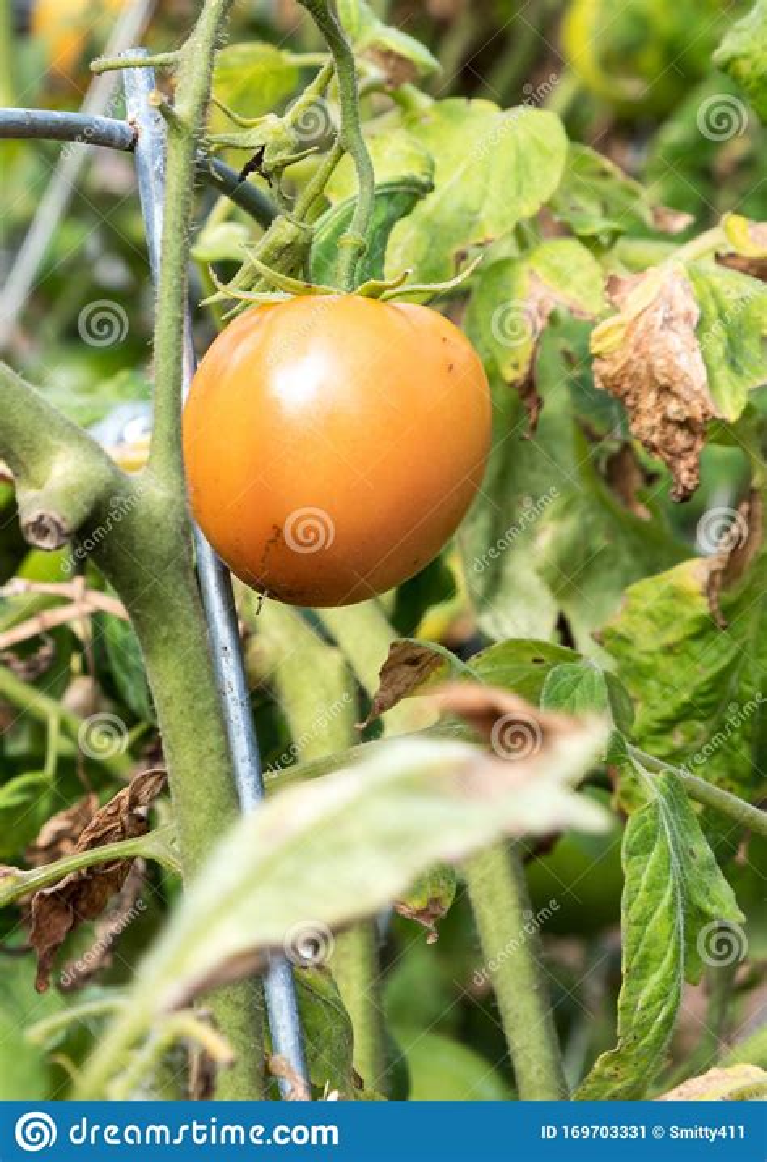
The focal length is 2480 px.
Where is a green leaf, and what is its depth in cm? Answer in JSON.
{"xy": [361, 848], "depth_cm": 36.6}
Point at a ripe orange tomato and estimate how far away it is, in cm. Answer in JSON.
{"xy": [335, 444], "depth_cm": 54.0}
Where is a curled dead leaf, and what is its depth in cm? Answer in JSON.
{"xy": [657, 369], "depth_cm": 64.2}
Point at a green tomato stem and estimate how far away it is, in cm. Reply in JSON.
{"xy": [516, 971], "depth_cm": 68.6}
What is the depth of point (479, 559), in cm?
78.5
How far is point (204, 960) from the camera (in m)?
0.364
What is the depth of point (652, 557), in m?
0.789
